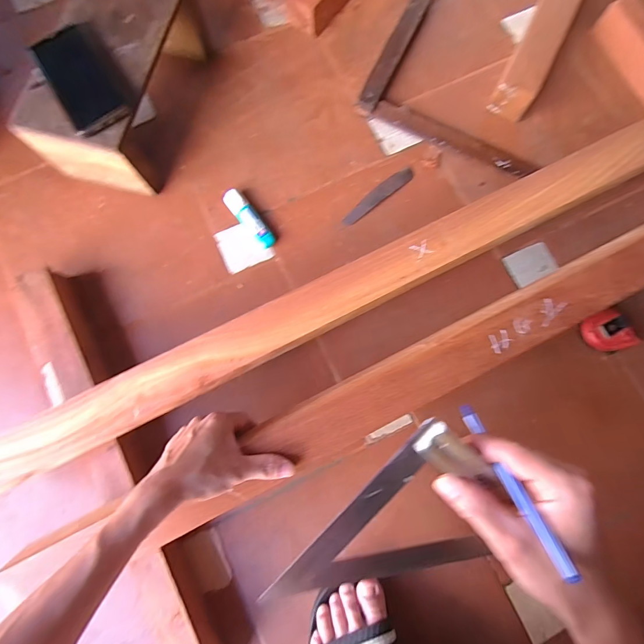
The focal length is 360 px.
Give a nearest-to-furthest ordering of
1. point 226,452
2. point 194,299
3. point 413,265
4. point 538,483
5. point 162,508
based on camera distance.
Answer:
1. point 538,483
2. point 162,508
3. point 226,452
4. point 413,265
5. point 194,299

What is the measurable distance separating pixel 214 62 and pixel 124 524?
2.245ft

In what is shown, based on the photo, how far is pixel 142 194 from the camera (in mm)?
563

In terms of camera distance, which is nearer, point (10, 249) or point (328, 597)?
point (328, 597)

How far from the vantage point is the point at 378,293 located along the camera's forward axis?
437mm

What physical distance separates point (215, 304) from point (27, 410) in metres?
0.31

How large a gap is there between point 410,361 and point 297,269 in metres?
0.23

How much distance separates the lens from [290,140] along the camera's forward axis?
584 millimetres

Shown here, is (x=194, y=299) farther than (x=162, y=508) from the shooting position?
Yes

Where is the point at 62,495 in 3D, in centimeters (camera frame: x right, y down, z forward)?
(-34.9, 23.3, 49.0)

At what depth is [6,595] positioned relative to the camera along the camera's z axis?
0.36 meters

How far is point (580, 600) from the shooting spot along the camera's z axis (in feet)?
0.76

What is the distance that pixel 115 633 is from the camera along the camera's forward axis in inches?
17.94

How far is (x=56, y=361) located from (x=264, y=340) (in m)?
0.28

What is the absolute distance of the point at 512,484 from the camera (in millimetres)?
268

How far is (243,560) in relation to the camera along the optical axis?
0.48 meters

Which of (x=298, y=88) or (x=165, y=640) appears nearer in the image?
(x=165, y=640)

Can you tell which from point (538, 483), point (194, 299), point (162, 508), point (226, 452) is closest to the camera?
point (538, 483)

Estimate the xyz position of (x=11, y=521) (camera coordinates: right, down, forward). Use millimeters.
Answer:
(-408, 263, 479)

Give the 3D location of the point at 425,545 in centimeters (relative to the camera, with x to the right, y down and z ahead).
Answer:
(13.6, 29.3, 47.6)

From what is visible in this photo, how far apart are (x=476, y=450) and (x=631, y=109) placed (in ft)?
2.17

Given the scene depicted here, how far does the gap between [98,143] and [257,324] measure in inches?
12.14

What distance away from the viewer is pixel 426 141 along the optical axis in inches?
22.43
